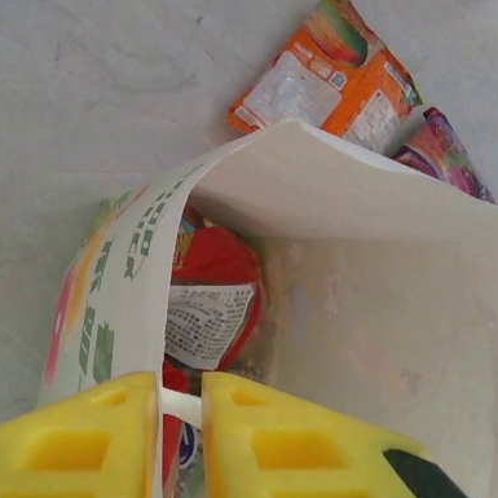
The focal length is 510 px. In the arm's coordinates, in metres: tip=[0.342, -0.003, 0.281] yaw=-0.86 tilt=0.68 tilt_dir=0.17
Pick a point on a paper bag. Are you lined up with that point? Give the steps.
Paper bag: at (433, 308)
Spot straight below the gripper: (25, 303)
Error right in the image ~ 0.134 m
Error up in the image ~ 0.006 m
Image right, in the arm's axes = (cos(yaw), sin(yaw)) = (cos(-0.86), sin(-0.86)) = (0.652, -0.758)
Image up, in the arm's axes = (-sin(yaw), cos(yaw)) = (0.758, 0.652)
Move = error right * image right + error up * image up = 0.134 * (0.652, -0.758) + 0.006 * (0.758, 0.652) = (0.092, -0.098) m
New position = tip + move = (0.342, -0.003) + (0.092, -0.098) = (0.434, -0.101) m
Length of the move = sqrt(0.092**2 + (-0.098)**2) = 0.134 m
Lined up (within 0.02 m)? 0.134 >= 0.02, so no
